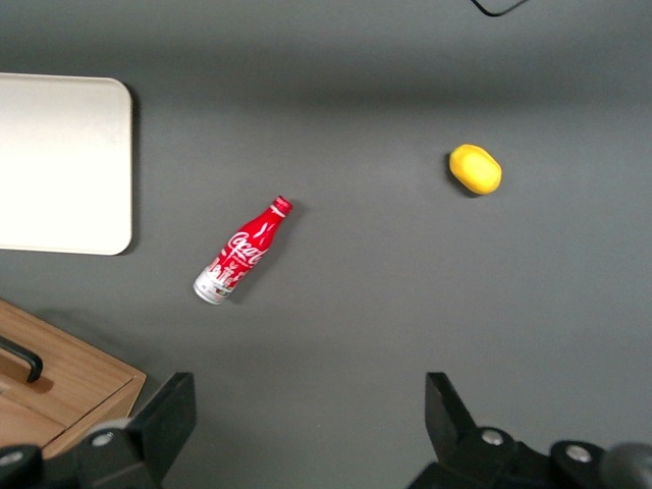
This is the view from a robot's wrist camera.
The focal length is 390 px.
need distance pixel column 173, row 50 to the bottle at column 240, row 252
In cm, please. 32.5 cm
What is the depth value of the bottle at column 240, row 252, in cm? 56.8 cm
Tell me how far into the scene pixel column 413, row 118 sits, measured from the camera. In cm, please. 59.3 cm
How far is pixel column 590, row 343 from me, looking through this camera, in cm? 62.2 cm
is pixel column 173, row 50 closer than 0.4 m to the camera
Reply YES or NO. NO
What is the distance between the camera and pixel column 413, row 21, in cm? 57.8 cm
